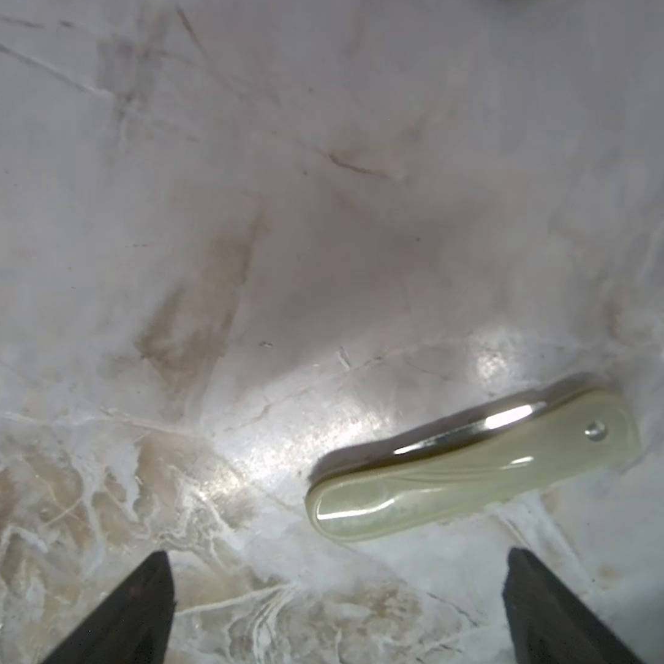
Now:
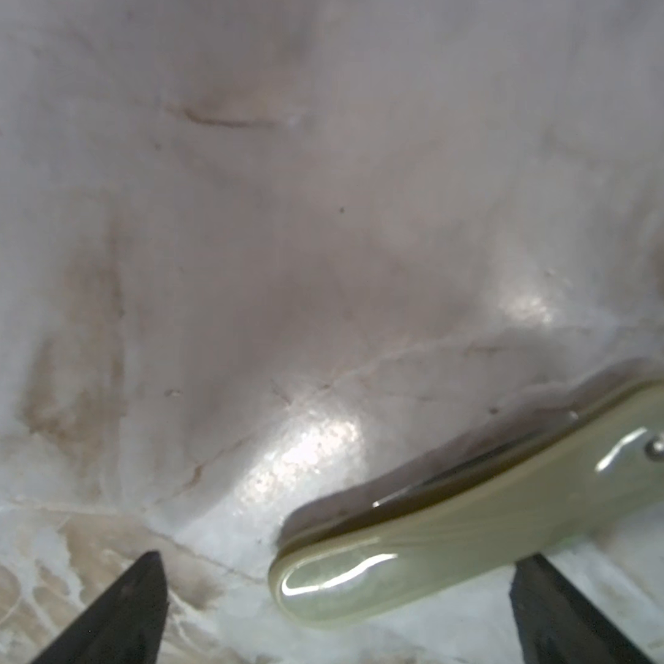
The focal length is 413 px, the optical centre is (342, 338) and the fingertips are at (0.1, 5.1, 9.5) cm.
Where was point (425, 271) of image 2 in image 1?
[463, 289]
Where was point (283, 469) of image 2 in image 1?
[333, 416]
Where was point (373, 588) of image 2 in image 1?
[387, 513]
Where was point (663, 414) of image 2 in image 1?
[601, 409]
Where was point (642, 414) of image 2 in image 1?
[589, 407]
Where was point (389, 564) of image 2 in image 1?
[402, 495]
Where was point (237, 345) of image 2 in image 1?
[323, 317]
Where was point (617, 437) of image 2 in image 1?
[570, 421]
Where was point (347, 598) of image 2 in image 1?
[366, 519]
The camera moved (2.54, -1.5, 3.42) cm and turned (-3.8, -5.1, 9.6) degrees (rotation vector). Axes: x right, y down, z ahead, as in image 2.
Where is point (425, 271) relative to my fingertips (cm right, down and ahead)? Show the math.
Same point in image 1: (463, 289)
Lens distortion: small
With the camera's turn undone = (463, 289) rotated by (3.8, 5.1, -9.6) degrees = (493, 236)
Disparity in x = 493 - 425 = 68 px
Pixels from centre = 493 - 342 = 151 px
Depth = (focal length * move right - pixels from centre * move ahead) / disparity = (413 * 2.54 - 151 * 3.42) / 68 = (1049.02 - 516.42) / 68 = 532.6 / 68 = 7.8 cm
Right of the camera = (x - centre x) * depth / focal length = (425 - 342) * 7.8 / 413 = 1.6 cm
Down from the camera = (y - centre y) * depth / focal length = (271 - 338) * 7.8 / 413 = -1.3 cm
From the fingertips = (right, down, depth) - fingertips = (1.6, -1.3, 7.8) - (0.1, 5.1, 9.5) = (1.5, -6.4, -1.7) cm
Between the fingers? no
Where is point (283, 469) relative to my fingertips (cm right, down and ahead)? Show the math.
Same point in image 1: (333, 416)
Lens distortion: small
With the camera's turn undone = (333, 416) rotated by (3.8, 5.1, -9.6) degrees = (380, 386)
Disparity in x = 380 - 283 = 97 px
Pixels from centre = 380 - 342 = 38 px
Depth = (focal length * move right - pixels from centre * move ahead) / disparity = (413 * 2.54 - 38 * 3.42) / 97 = (1049.02 - 129.96) / 97 = 919.06 / 97 = 9.5 cm
Right of the camera: about -1.4 cm
Down from the camera: about 2.8 cm
From the fingertips = (right, down, depth) - fingertips = (-1.4, 2.8, 9.5) - (0.1, 5.1, 9.5) = (-1.5, -2.3, 0.0) cm
Between the fingers? no
